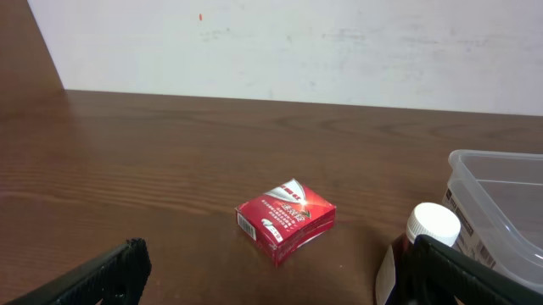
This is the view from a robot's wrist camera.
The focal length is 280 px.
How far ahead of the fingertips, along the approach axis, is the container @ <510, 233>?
84 mm.
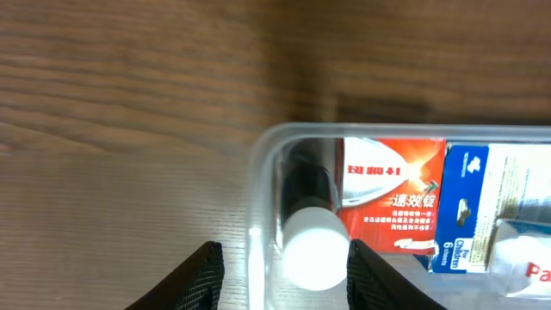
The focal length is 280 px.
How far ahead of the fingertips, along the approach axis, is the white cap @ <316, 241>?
19 mm.
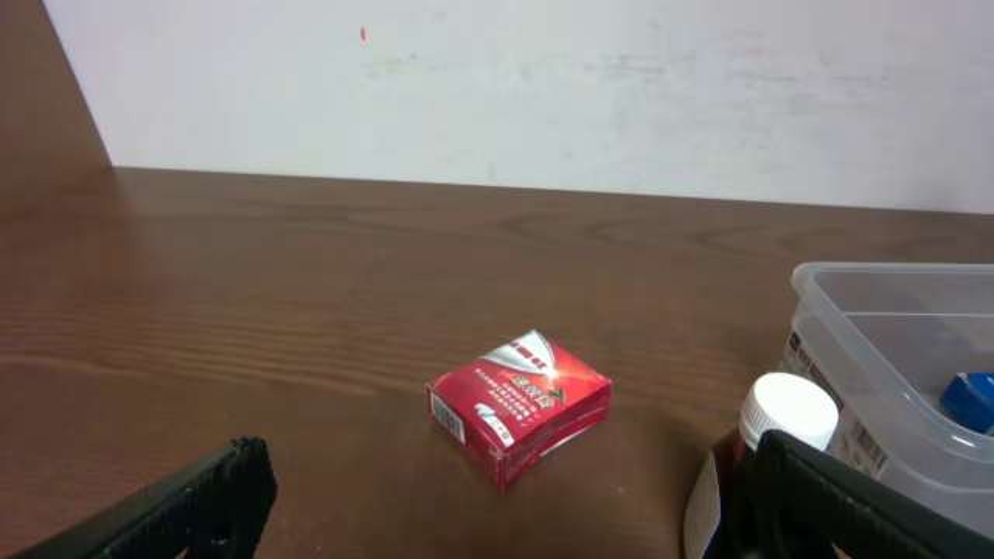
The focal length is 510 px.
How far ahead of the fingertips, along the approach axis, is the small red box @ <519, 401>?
151 mm.
